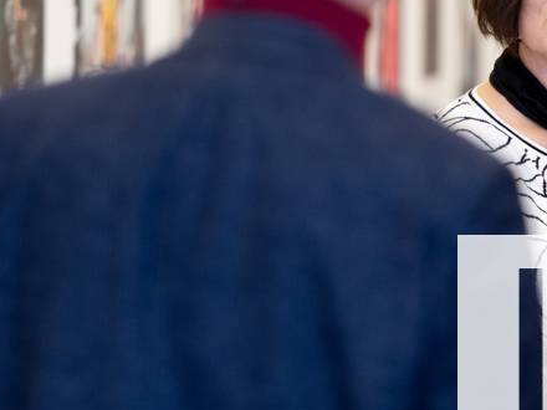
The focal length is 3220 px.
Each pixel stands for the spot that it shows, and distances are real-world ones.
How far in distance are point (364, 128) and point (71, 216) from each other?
339mm

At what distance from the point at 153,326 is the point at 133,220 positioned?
0.11 metres

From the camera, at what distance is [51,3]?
9640 mm

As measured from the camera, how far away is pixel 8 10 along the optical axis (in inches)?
360

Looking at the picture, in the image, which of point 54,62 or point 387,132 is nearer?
point 387,132

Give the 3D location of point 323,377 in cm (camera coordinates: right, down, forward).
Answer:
(5, 18, 330)

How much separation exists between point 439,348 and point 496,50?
1487 centimetres

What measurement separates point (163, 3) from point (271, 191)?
7806 millimetres

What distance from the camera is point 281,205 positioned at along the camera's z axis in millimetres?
3267

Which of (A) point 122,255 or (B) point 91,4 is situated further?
(B) point 91,4

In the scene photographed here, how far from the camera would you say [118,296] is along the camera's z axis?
3358 millimetres

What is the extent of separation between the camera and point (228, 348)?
3293 mm

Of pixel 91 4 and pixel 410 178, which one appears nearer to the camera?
pixel 410 178

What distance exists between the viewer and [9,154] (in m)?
3.51

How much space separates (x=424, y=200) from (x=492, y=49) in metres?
14.8

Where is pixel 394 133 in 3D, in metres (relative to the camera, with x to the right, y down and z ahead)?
(0.12, -0.07, 3.30)

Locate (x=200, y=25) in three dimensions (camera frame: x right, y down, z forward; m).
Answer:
(-0.08, -0.20, 3.52)

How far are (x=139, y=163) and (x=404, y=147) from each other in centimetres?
28

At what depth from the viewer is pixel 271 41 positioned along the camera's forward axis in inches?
134

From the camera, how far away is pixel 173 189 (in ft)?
11.0

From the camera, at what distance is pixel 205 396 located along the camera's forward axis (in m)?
3.33
